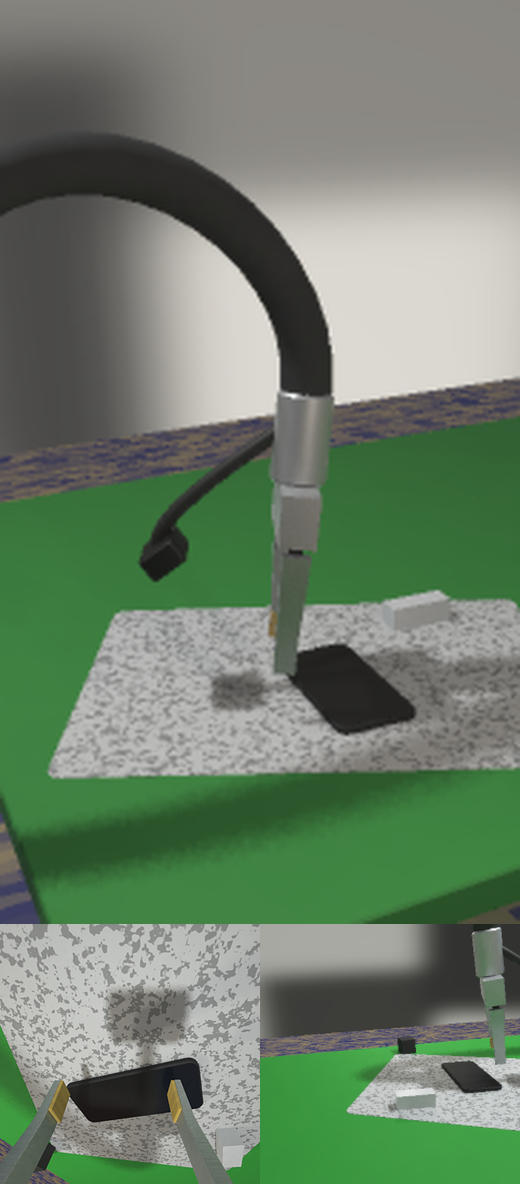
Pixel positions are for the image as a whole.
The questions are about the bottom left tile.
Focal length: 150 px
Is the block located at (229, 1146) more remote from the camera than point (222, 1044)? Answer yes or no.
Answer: Yes
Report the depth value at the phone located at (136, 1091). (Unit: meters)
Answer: 0.174m
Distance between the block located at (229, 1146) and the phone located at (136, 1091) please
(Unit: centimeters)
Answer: 14.6cm
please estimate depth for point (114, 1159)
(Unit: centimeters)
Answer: 29.6cm
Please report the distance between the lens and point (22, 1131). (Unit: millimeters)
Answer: 263mm
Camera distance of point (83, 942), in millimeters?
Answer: 107mm
